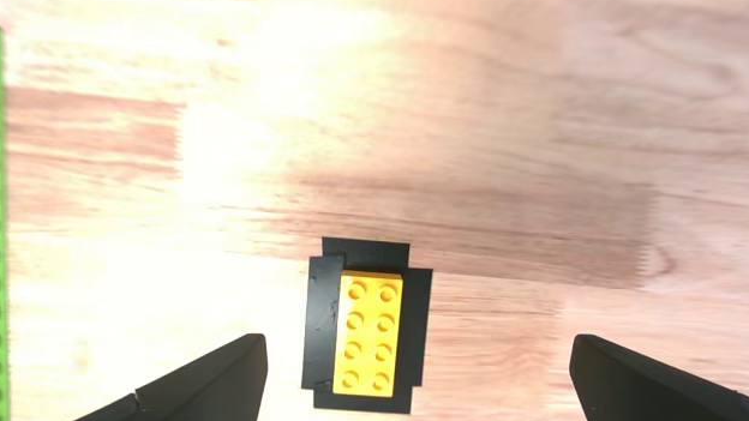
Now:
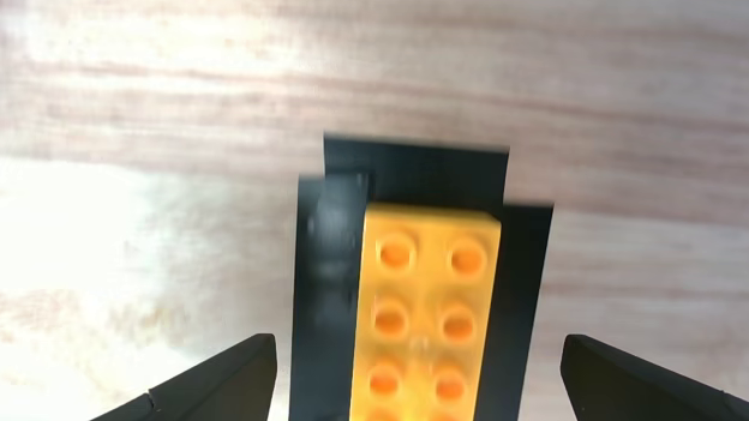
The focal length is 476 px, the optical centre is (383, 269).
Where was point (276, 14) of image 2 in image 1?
[300, 184]
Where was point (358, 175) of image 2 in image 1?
[338, 256]
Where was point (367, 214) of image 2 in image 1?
[343, 274]
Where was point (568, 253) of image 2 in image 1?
[441, 292]
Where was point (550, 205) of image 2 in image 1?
[430, 269]
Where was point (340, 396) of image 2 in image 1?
[329, 368]
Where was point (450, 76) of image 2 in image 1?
[381, 210]
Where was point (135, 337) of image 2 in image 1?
[222, 337]
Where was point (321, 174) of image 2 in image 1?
[320, 255]
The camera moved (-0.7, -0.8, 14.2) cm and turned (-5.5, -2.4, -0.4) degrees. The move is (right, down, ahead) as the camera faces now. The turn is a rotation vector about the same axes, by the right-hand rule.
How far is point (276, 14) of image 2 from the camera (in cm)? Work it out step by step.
Match in image 1: (300, 184)
Lens distortion: small
With the camera's turn undone = (300, 184) rotated by (5.5, 2.4, 0.4) degrees = (320, 136)
Disparity in y = 136 - 14 = 122 px
Pixels from centre = 136 - 269 = -133 px
Depth = (focal length · move down - pixels from centre · move ahead) / disparity = (476 · (-0.8) - (-133) · 14.2) / 122 = (-380.8 - (-1888.6)) / 122 = 1507.8 / 122 = 12.4 cm
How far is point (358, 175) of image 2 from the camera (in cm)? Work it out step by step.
Match in image 1: (338, 256)
Lens distortion: small
With the camera's turn undone = (338, 256) rotated by (5.5, 2.4, 0.4) degrees = (358, 210)
Disparity in y = 210 - 175 = 35 px
Pixels from centre = 210 - 269 = -59 px
Depth = (focal length · move down - pixels from centre · move ahead) / disparity = (476 · (-0.8) - (-59) · 14.2) / 35 = (-380.8 - (-837.8)) / 35 = 457 / 35 = 13.1 cm
